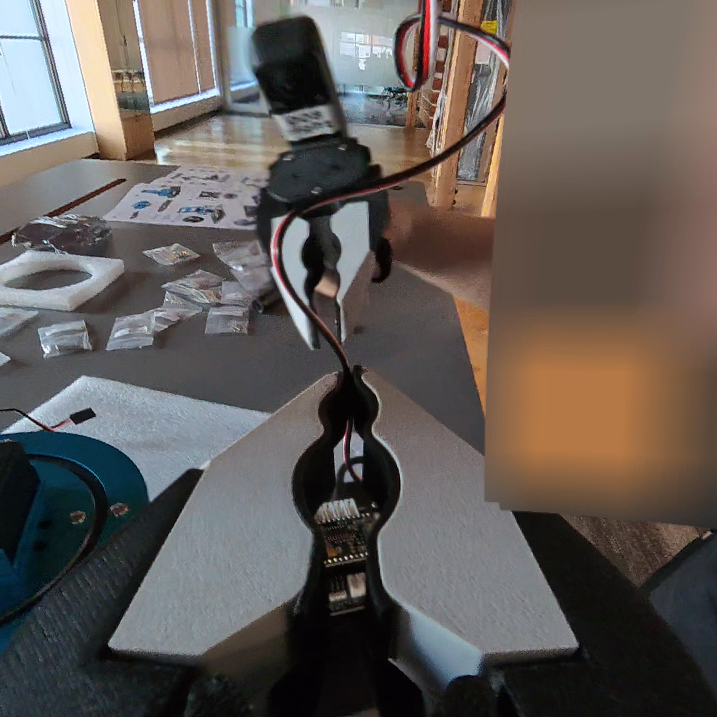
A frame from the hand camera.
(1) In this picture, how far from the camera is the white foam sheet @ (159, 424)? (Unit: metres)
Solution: approx. 0.353 m
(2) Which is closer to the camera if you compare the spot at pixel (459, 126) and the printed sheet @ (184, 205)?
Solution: the printed sheet @ (184, 205)
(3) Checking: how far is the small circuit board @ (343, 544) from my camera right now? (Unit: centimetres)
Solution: approx. 22.6 cm
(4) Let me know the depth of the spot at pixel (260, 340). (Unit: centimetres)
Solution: approx. 48.1 cm
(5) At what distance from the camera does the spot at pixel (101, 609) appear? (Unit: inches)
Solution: approx. 2.6 in
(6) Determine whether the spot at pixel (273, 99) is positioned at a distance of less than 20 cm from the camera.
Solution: no
